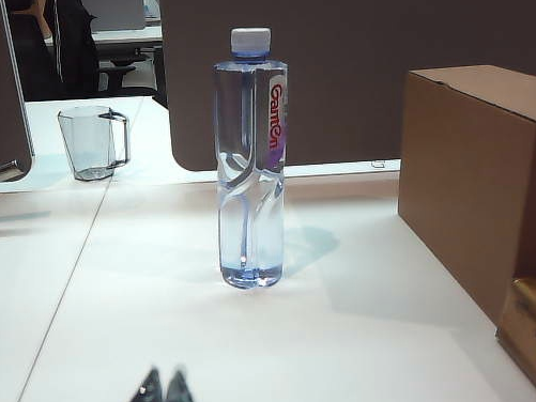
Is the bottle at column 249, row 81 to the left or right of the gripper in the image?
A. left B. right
B
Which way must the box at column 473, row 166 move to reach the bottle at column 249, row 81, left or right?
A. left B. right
A
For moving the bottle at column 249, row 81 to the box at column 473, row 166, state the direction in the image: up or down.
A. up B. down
B
